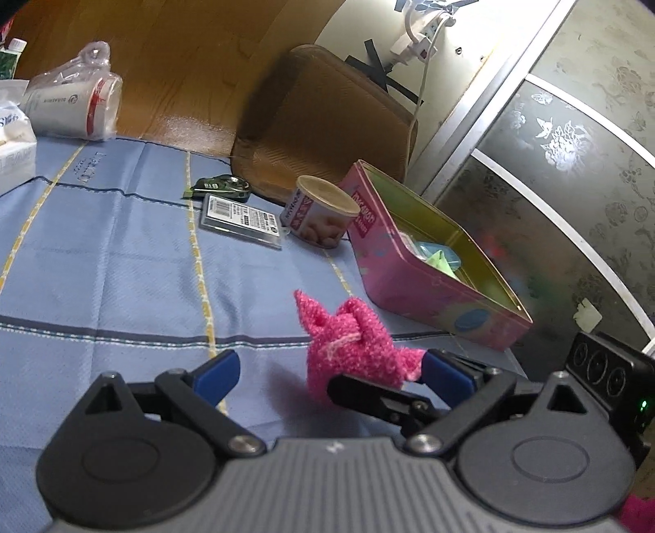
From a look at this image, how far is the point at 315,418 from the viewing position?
0.598 feet

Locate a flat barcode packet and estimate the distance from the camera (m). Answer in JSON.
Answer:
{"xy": [242, 222], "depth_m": 0.288}

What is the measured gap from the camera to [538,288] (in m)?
0.562

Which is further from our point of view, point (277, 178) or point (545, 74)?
point (545, 74)

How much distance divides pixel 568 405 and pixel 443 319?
0.965 feet

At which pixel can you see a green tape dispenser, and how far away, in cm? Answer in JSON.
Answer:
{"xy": [219, 187], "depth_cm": 31.9}

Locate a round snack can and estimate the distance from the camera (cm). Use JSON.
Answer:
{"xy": [324, 213], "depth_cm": 33.4}

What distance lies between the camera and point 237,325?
20.6cm

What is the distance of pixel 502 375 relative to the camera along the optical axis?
0.087 metres

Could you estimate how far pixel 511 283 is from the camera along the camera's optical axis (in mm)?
610

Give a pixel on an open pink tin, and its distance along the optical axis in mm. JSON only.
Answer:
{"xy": [409, 287], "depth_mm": 317}

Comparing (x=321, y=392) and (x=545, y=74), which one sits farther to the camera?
(x=545, y=74)

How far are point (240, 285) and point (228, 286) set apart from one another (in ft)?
0.037

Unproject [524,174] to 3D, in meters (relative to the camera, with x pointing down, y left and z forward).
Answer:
(-0.247, -0.440, 0.579)

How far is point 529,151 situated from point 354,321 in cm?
67.8

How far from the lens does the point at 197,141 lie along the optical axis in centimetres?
41.4

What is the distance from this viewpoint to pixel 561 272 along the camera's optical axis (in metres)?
0.520

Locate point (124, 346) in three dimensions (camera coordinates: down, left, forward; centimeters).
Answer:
(3.8, 12.2, 14.3)

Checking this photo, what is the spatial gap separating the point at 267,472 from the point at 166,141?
47.1cm

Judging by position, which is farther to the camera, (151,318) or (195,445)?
(151,318)

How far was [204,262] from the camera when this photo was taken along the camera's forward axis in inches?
9.18
